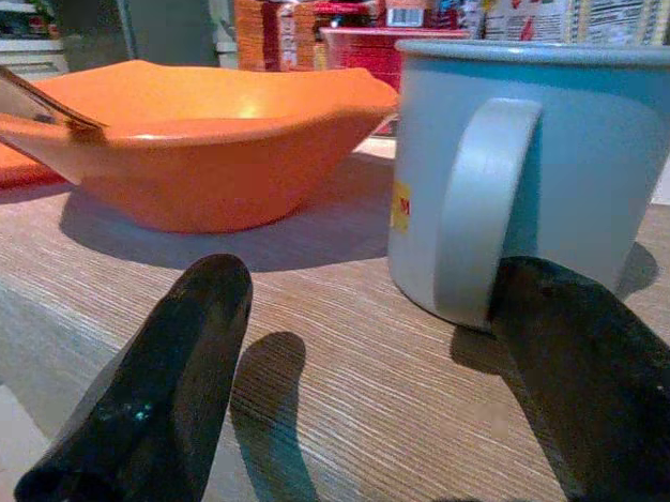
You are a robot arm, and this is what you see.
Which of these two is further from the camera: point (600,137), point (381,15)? point (381,15)
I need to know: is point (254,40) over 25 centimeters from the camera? yes
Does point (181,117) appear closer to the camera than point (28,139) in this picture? no
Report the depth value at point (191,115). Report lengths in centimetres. 26.1 centimeters
